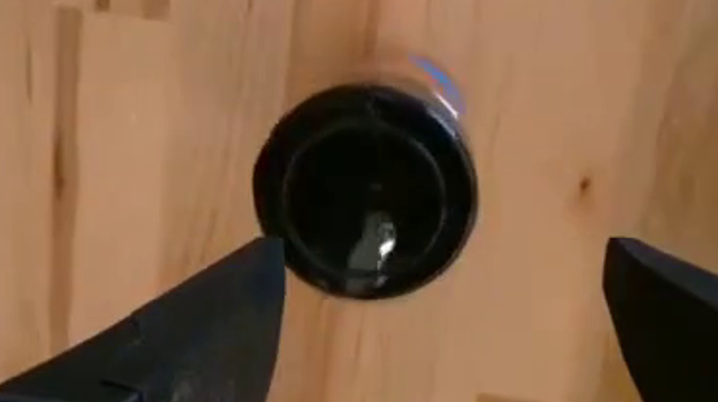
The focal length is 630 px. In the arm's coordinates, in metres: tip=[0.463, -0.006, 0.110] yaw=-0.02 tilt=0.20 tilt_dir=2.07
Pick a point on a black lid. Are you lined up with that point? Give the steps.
Black lid: pixel (366, 172)
Spot straight below the gripper: (450, 240)
Offset right in the picture ~ -0.015 m
Offset up in the picture ~ 0.013 m
Picture right, in the arm's axes = (cos(yaw), sin(yaw)) = (cos(-0.02), sin(-0.02)) = (1.000, -0.020)
Picture up, in the arm's axes = (-sin(yaw), cos(yaw)) = (0.020, 1.000)
Move = offset right * picture right + offset up * picture up = -0.015 * (1.000, -0.020) + 0.013 * (0.020, 1.000) = (-0.015, 0.013) m
Target = tip + move = (0.463, -0.006) + (-0.015, 0.013) = (0.448, 0.007) m
Distance to move = sqrt((-0.015)**2 + 0.013**2) = 0.01985 m
Lined up (within 0.02 m)? 0.01985 < 0.02, so yes
